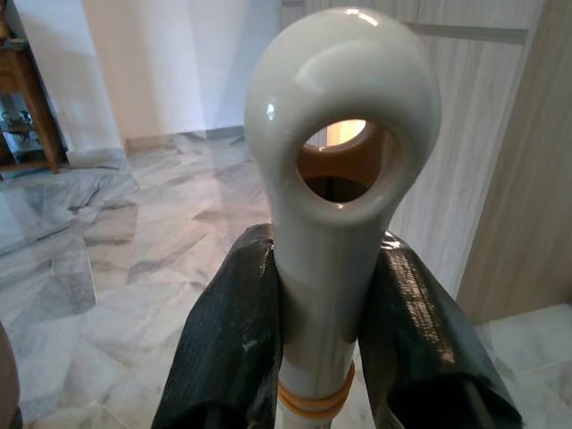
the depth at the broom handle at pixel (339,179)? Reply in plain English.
Seen from the camera, the broom handle at pixel (339,179) lies at a depth of 6.6 centimetres.
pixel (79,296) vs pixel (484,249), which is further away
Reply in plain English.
Looking at pixel (79,296) and pixel (484,249), the one further back is pixel (79,296).
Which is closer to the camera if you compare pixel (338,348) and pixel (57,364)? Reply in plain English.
In this photo, of pixel (338,348) and pixel (57,364), the one closer to the camera is pixel (338,348).
